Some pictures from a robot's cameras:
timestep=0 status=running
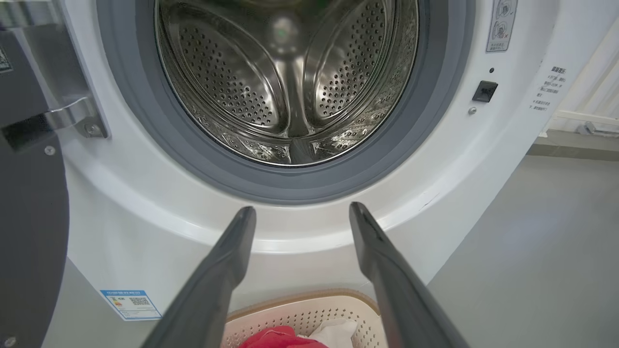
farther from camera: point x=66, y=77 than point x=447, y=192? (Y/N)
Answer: N
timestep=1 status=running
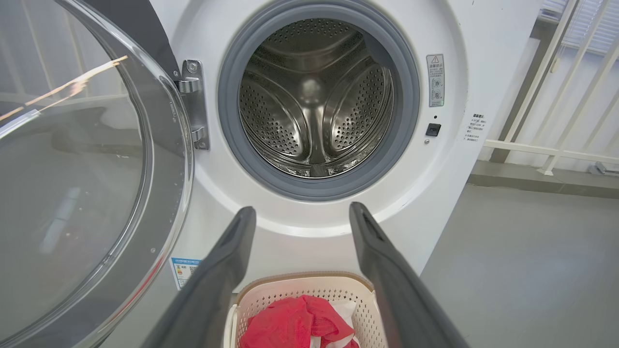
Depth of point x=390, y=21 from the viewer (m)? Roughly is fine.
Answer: about 0.32m
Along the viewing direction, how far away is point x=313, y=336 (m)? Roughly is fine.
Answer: about 0.36m
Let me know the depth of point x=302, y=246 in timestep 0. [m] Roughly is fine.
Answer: about 0.33m
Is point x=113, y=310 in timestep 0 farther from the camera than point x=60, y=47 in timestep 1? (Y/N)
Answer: Y
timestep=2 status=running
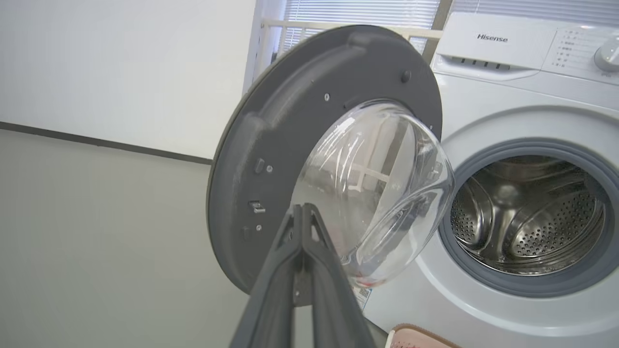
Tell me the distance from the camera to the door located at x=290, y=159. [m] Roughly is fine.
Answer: about 0.24m
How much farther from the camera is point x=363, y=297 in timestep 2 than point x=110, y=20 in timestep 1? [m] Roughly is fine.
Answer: 0.46m
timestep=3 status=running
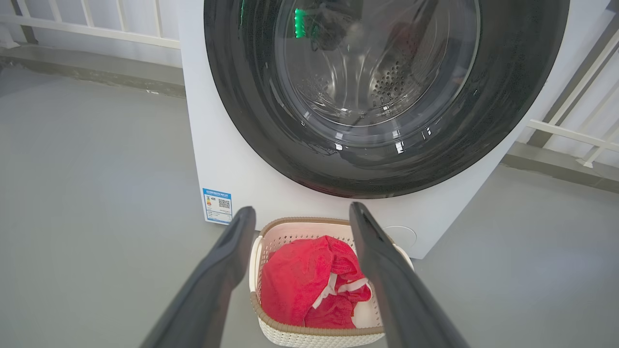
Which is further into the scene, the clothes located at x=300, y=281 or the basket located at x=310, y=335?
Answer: the clothes
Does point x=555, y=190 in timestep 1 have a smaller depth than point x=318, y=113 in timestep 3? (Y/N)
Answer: N
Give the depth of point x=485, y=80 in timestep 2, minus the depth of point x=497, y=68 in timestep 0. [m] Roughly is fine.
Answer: 0.24m
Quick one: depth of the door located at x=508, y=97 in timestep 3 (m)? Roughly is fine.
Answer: about 0.32m
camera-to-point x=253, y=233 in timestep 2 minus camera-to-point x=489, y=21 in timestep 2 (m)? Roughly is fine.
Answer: about -0.24m
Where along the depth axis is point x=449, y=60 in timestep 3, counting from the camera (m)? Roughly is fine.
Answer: about 0.34m
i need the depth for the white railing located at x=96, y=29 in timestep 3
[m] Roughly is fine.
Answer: about 1.04m
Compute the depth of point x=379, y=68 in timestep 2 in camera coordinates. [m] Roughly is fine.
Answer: about 0.27m
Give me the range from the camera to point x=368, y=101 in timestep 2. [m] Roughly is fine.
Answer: about 0.27m
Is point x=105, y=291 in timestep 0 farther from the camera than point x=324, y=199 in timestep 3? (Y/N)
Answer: N
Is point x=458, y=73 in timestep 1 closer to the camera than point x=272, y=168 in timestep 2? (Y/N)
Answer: N
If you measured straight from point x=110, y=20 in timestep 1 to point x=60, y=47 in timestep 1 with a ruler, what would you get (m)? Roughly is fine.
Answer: about 0.05m
